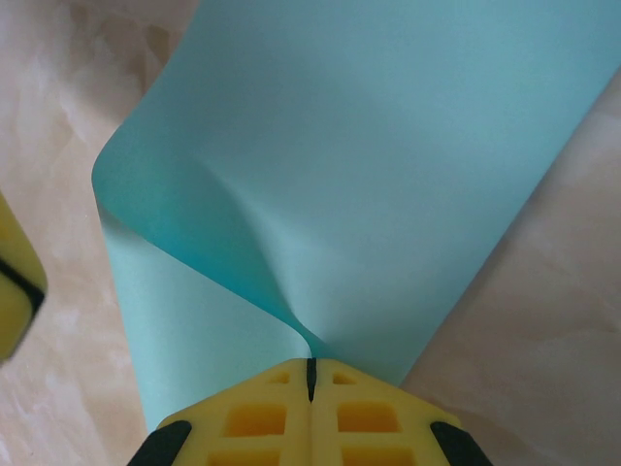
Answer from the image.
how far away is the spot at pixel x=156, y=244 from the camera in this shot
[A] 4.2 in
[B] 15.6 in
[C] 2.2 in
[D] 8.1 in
A
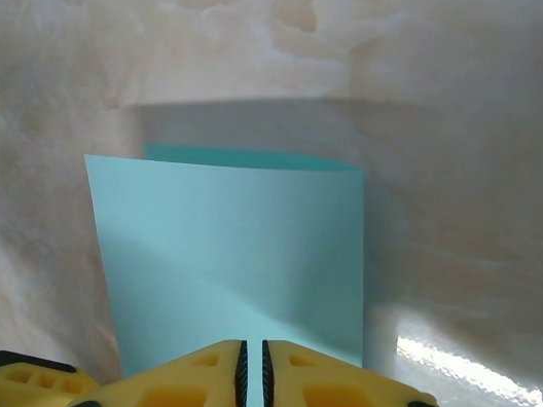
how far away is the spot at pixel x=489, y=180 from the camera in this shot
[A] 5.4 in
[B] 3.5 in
B
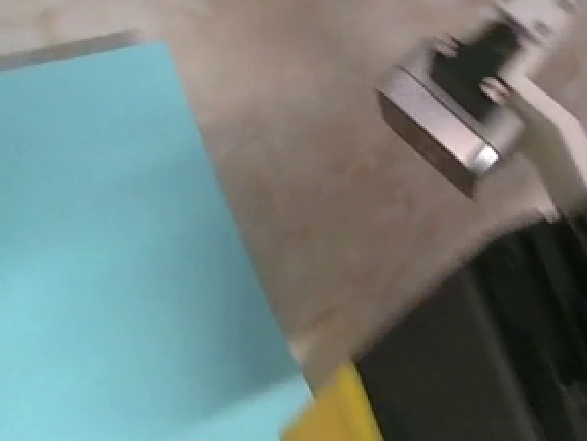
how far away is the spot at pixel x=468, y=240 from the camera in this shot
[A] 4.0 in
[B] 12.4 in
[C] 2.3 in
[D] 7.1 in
B
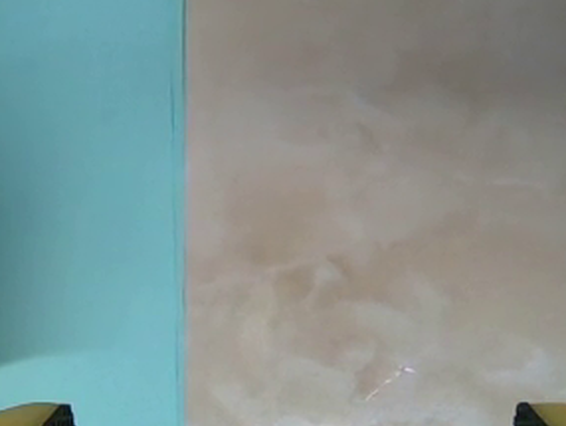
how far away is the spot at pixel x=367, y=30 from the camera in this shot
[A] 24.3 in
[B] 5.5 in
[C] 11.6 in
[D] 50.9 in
B
